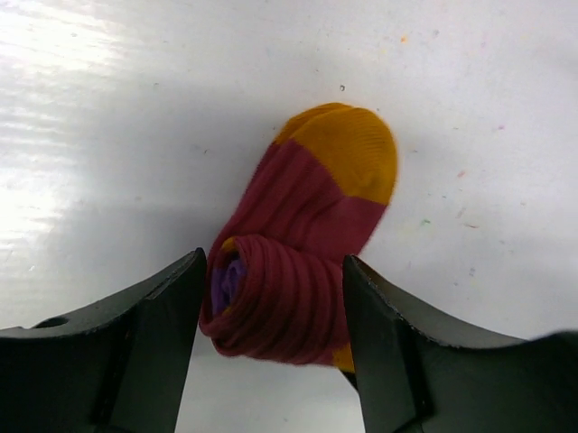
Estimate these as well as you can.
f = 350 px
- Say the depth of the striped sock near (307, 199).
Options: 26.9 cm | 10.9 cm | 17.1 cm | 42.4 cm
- 17.1 cm
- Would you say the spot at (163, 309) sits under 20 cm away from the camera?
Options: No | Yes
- Yes
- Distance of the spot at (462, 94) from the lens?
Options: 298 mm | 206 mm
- 206 mm
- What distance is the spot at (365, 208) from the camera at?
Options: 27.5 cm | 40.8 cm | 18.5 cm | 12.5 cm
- 18.5 cm
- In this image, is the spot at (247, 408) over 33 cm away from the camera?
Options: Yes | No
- No
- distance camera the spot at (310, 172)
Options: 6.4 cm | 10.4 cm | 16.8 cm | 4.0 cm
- 16.8 cm
